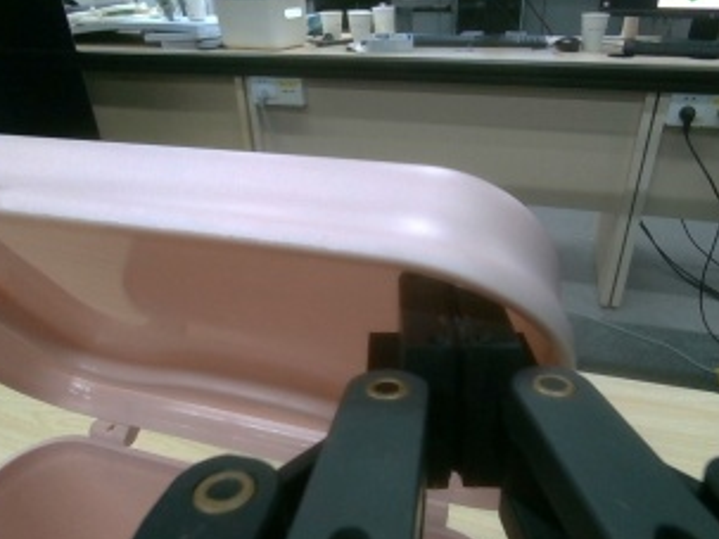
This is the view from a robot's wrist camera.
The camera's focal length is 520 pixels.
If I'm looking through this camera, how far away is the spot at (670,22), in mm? ~1612 mm
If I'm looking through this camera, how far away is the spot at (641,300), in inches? ~62.3 in
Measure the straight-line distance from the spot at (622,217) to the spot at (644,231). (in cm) ~58.3 cm
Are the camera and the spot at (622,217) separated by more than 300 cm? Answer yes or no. No
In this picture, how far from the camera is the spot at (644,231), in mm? ~1942 mm
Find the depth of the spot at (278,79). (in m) ~1.567 m
